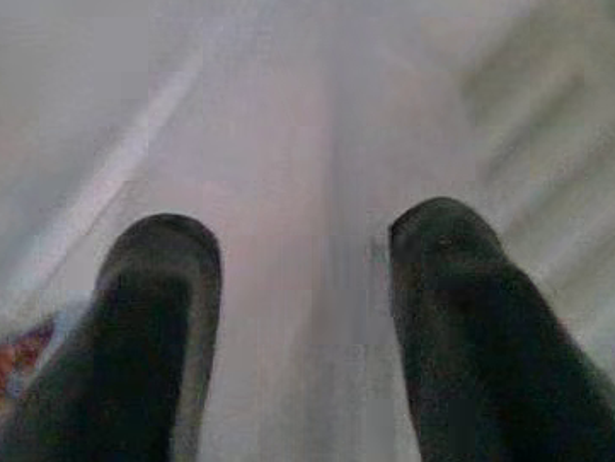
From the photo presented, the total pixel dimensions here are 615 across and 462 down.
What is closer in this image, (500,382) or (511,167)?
(500,382)

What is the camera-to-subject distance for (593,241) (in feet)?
0.914

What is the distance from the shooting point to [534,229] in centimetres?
29.4

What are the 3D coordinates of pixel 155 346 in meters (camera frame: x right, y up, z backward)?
(-0.015, -0.011, -0.067)

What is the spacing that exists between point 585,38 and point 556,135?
48 mm

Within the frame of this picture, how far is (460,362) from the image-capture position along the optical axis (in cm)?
7.1

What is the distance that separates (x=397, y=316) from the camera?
0.093 meters

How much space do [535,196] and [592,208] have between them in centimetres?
2.4

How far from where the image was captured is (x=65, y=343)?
0.069 metres

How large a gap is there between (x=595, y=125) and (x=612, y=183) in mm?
29

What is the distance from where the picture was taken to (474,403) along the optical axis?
68 mm

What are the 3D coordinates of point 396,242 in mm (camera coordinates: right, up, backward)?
(12, -2, -98)

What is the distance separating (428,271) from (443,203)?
0.070ft

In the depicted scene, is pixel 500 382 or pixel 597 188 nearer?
pixel 500 382

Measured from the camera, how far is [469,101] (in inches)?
12.86

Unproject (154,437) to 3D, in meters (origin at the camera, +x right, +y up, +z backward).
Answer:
(-0.014, -0.018, -0.061)

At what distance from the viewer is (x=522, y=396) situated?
0.065m

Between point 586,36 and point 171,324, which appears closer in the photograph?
point 171,324

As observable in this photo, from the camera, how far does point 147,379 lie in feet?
0.211
